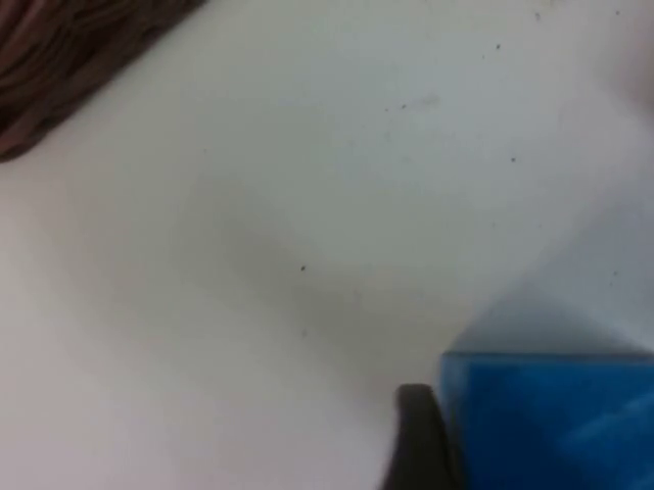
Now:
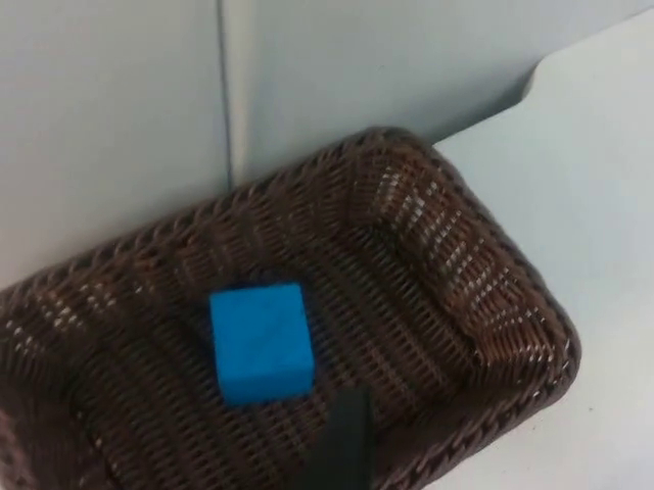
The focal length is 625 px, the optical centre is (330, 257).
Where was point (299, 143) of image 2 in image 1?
out of view
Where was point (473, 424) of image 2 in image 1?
out of view
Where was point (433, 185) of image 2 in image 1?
out of view
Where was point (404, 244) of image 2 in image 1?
out of view
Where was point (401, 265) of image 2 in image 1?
out of view
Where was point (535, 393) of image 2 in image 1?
out of view
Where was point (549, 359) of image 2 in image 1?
out of view
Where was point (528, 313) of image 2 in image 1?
out of view
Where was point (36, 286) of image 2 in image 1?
out of view
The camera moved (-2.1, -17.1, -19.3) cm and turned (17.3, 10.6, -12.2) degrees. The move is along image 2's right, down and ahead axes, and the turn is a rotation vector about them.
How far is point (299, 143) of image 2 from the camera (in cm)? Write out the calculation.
In image 1: out of view, so can't triangulate
Depth ~ 42.1 cm
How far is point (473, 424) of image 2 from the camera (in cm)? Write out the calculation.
In image 1: out of view, so can't triangulate
Depth ~ 32.5 cm
